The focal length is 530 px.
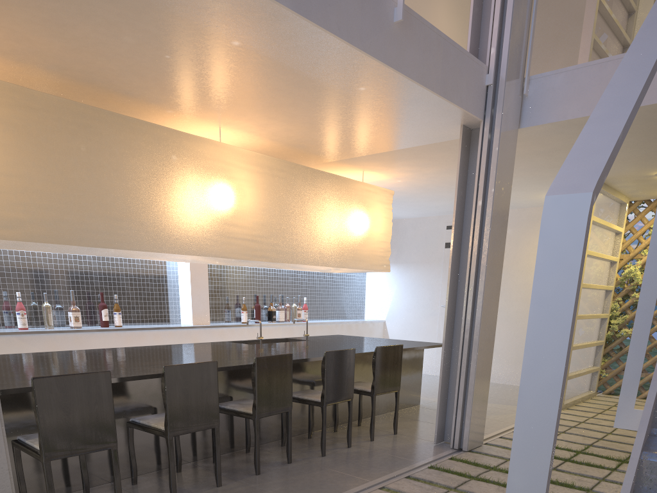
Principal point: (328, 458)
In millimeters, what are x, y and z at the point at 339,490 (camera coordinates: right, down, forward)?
(35, 105, 1740)

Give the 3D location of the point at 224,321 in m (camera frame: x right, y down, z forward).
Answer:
(-0.71, -0.94, 3.59)

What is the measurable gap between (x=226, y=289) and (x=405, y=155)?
1574mm

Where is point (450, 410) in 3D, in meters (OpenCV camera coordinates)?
(0.53, -0.21, 2.30)

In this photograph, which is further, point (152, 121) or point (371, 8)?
point (152, 121)

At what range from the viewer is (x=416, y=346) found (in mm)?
2730

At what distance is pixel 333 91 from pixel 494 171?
0.65m

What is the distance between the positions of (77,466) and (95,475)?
0.07m

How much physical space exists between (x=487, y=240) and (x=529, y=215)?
206cm

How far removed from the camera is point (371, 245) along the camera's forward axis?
2.81 meters

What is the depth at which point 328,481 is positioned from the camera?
1828 mm

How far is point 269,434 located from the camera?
2.28m

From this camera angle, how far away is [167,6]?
1.19 meters

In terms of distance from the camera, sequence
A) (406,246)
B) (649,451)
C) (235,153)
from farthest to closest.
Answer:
(406,246), (235,153), (649,451)

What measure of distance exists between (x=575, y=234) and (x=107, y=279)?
3.13 meters

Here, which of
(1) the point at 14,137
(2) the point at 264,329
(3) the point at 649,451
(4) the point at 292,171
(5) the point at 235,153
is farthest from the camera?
(2) the point at 264,329

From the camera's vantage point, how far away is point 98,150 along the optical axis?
1693 mm

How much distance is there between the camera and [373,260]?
286cm

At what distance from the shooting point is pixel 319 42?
4.40 feet

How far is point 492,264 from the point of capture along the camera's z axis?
203 cm

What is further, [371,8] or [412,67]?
[412,67]

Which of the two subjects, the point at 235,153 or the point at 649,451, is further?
the point at 235,153

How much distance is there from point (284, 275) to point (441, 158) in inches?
67.6
